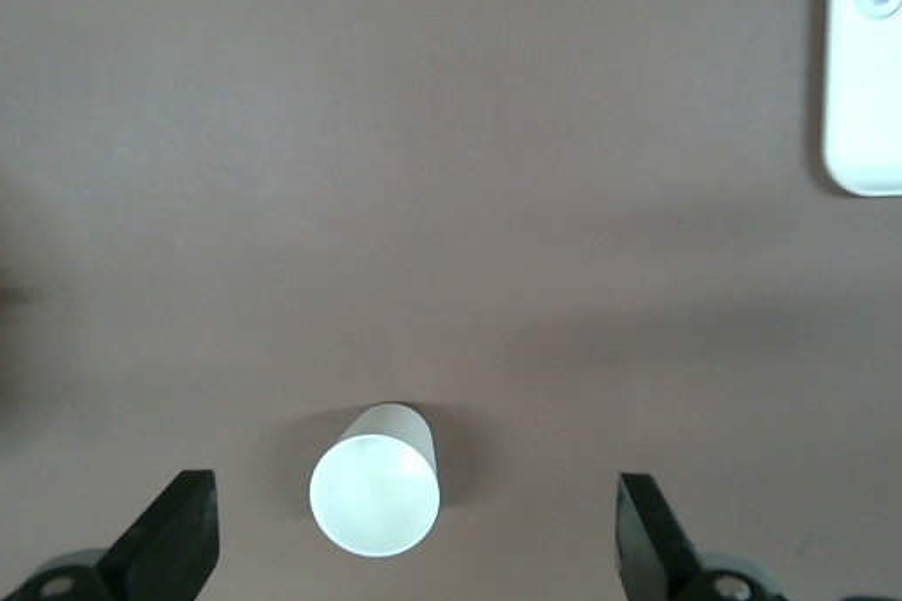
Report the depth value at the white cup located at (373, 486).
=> 40.3cm
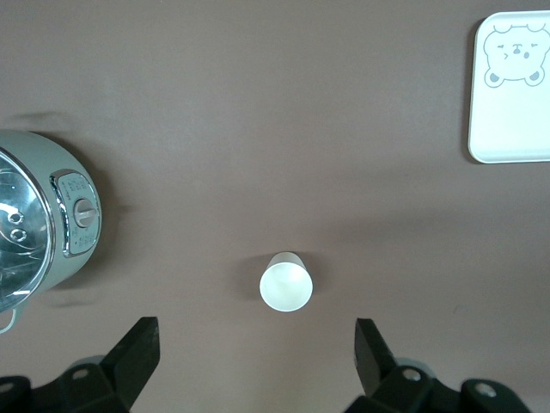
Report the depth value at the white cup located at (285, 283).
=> 48.8cm
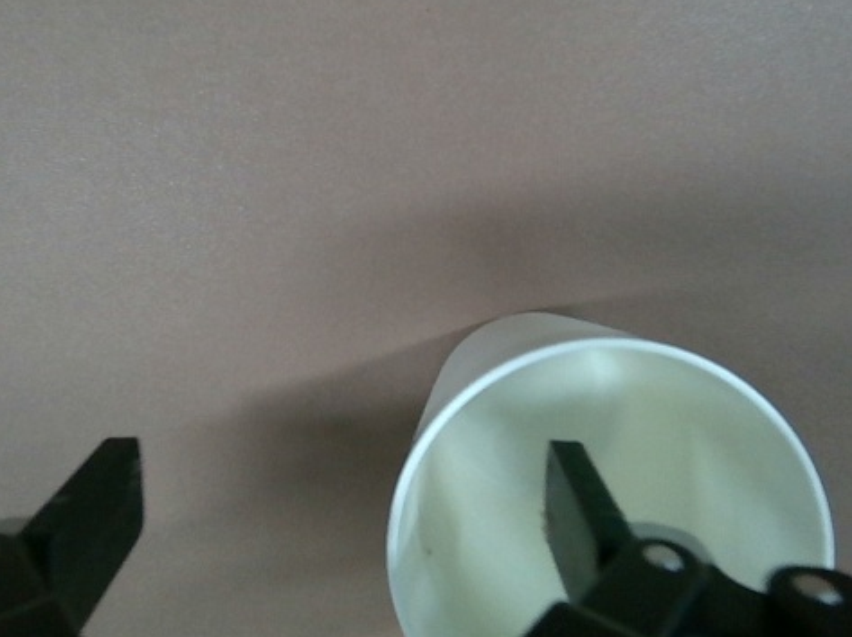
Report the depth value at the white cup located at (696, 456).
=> 17.3cm
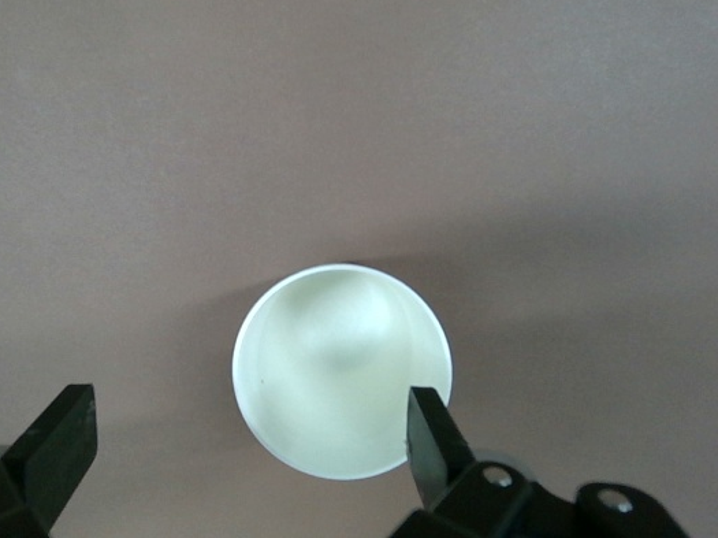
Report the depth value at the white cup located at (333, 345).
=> 26.5cm
